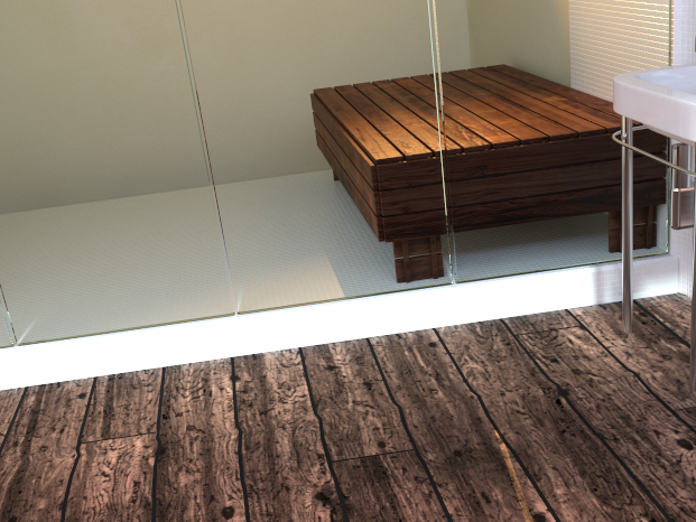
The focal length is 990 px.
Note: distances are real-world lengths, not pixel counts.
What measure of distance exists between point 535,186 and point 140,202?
3.86 ft

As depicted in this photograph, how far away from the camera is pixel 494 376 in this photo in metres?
2.74

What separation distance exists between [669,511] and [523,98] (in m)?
1.33

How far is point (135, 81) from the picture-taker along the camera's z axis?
9.06 feet

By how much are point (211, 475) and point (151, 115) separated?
105 centimetres

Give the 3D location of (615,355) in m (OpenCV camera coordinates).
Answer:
(0.75, 0.27, 2.80)

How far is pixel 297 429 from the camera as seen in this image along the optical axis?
2.56m

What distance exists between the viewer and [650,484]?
7.09 ft

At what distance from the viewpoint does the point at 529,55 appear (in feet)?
9.52

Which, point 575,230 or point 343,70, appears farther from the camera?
point 575,230

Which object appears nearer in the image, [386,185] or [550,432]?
[550,432]

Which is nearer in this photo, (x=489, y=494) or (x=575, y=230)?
(x=489, y=494)

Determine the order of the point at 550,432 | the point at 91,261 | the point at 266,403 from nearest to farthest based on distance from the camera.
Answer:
1. the point at 550,432
2. the point at 266,403
3. the point at 91,261

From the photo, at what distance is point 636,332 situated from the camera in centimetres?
294

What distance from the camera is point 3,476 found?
247 cm

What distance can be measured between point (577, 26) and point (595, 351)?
925 mm

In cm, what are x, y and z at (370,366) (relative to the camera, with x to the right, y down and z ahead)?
(6, 31, 289)

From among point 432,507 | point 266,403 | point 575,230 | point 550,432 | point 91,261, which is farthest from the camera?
point 575,230

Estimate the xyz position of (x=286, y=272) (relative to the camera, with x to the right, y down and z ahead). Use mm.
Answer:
(-188, 36, 3015)

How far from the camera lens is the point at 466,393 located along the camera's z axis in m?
2.66

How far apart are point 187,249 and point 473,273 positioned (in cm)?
88

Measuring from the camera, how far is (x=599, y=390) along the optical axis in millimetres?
2605

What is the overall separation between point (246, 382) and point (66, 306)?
0.60 m
